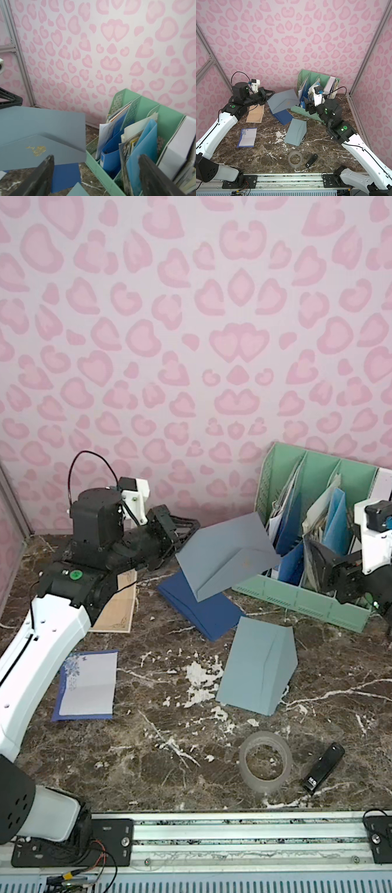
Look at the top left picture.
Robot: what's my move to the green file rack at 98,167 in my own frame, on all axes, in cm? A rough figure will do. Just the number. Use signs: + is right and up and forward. 1, -32, 20
